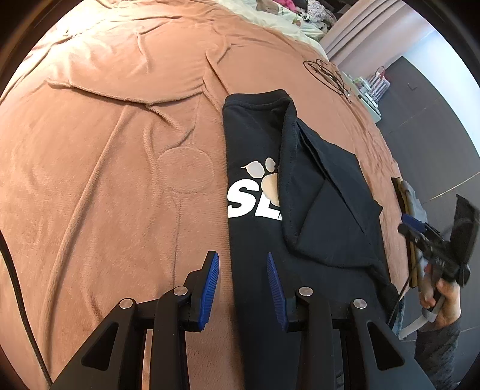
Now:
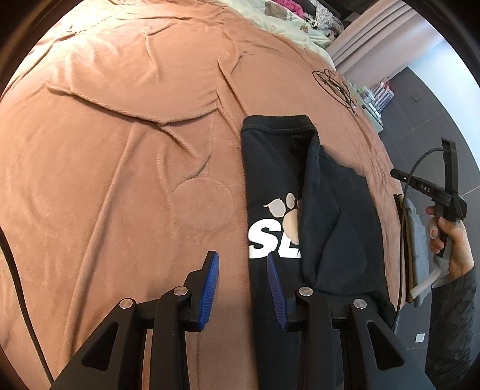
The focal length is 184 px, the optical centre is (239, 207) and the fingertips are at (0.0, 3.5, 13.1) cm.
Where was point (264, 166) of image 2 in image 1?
[243, 134]
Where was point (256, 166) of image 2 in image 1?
[236, 136]
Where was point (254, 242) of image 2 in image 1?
[233, 202]
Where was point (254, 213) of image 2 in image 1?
[233, 175]
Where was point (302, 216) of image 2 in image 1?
[280, 178]
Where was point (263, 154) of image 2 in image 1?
[243, 125]
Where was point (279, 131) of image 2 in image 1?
[259, 106]
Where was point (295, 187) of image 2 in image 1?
[275, 155]
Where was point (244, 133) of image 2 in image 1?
[225, 109]
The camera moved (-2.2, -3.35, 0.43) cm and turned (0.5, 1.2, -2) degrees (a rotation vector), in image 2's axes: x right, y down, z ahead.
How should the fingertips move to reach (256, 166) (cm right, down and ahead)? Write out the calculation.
In image 1: (236, 136)
Lens distortion: too large to triangulate
Depth: about 18.2 cm
Right of the camera = (x - centre x) * depth / focal length = (256 - 239) * 18.2 / 184 = 1.7 cm
Down from the camera = (y - centre y) * depth / focal length = (166 - 207) * 18.2 / 184 = -4.1 cm
Offset = (right, down, depth) - fingertips = (1.7, -4.1, 18.2) - (0.0, 3.5, 13.1) = (1.7, -7.6, 5.1) cm
Would the fingertips close on that exact spot? no
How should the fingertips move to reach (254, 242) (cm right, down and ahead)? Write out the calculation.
In image 1: (233, 202)
Lens distortion: small
Without the rotation = (233, 202) rotated by (-0.5, -1.2, 2) degrees = (229, 203)
Disparity in y = 203 - 242 = -39 px
Pixels from centre = 203 - 207 = -4 px
Depth = (focal length * move down - pixels from centre * move ahead) / disparity = (184 * (-3.35) - (-4) * 0.43) / (-39) = (-616.4 - (-1.72)) / (-39) = -614.68 / (-39) = 15.8 cm
Right of the camera = (x - centre x) * depth / focal length = (254 - 239) * 15.8 / 184 = 1.3 cm
Down from the camera = (y - centre y) * depth / focal length = (242 - 207) * 15.8 / 184 = 3.0 cm
Offset = (right, down, depth) - fingertips = (1.3, 3.0, 15.8) - (0.0, 3.5, 13.1) = (1.3, -0.5, 2.7) cm
Would the fingertips close on that exact spot? no
